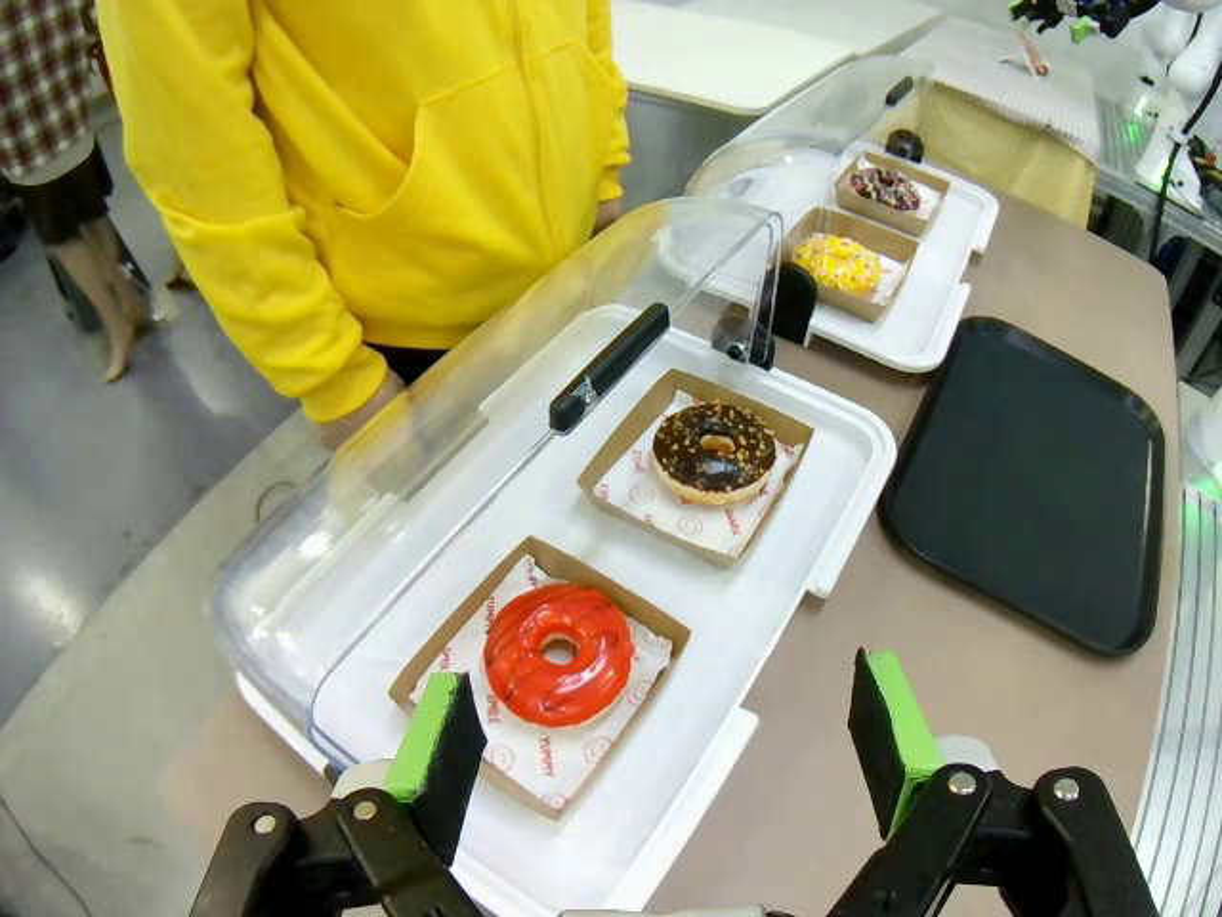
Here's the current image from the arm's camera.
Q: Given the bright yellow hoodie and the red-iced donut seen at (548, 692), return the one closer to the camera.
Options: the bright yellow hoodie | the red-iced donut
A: the red-iced donut
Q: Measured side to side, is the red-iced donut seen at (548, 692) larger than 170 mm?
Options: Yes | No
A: No
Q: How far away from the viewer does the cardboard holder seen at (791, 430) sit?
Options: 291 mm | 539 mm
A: 539 mm
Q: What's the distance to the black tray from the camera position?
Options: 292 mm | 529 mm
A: 529 mm
